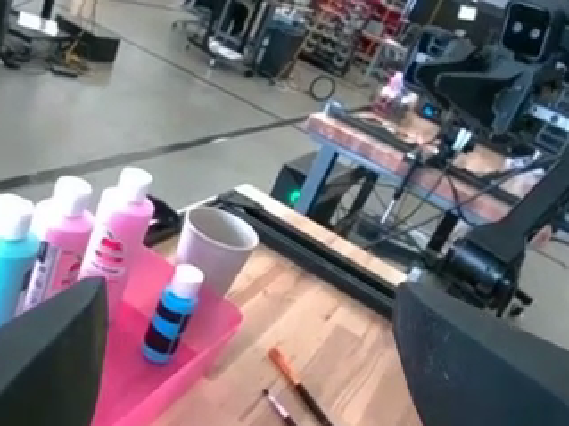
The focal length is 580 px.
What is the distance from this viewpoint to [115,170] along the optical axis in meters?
2.981

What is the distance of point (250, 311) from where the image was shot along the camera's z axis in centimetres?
70.2

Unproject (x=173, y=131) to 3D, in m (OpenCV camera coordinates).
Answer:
(-0.758, -0.559, 3.875)

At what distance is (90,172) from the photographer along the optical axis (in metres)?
2.839

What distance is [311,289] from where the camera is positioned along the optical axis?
0.820 m

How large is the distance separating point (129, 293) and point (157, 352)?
94 mm

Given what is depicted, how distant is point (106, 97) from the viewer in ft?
12.854

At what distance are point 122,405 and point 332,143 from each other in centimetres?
149.4

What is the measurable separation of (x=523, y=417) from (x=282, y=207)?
0.938 meters

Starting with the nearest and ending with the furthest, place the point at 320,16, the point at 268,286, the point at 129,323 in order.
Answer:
the point at 129,323, the point at 268,286, the point at 320,16

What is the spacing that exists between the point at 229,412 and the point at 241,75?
5407mm

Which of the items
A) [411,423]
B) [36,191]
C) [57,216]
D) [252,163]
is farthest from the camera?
[252,163]

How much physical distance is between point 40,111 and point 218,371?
3.142 m

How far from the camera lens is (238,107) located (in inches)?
197.65

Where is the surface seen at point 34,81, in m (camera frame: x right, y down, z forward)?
(-1.672, -0.888, 3.674)

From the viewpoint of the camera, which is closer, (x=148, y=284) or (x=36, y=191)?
(x=148, y=284)

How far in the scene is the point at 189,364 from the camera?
0.480m

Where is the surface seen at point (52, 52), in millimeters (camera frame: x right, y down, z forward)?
(-1749, -1216, 4157)

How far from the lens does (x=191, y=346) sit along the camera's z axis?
58.4 centimetres

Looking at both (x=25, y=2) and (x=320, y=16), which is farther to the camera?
(x=320, y=16)

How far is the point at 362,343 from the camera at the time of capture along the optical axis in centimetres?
75.1

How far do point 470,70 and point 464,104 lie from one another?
0.039 metres

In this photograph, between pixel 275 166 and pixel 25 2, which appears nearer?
pixel 275 166
